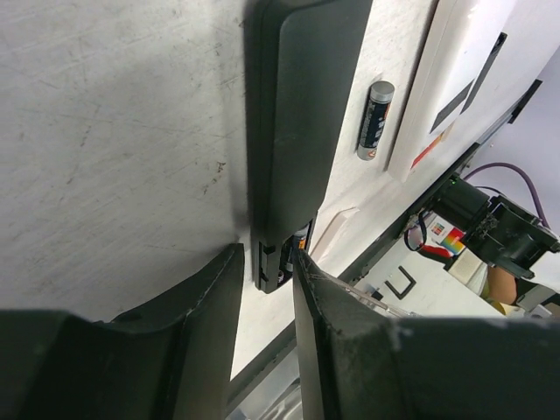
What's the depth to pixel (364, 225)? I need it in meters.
It's about 0.312 m away.
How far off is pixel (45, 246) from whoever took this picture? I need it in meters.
0.078 m.
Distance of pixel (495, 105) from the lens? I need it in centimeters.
I'd estimate 43.7 cm.
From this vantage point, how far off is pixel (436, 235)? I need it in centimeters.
Approximately 83.3 cm.
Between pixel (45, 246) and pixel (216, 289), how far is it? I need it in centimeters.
That's roughly 4.3 cm.
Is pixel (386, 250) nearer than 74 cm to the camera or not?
yes
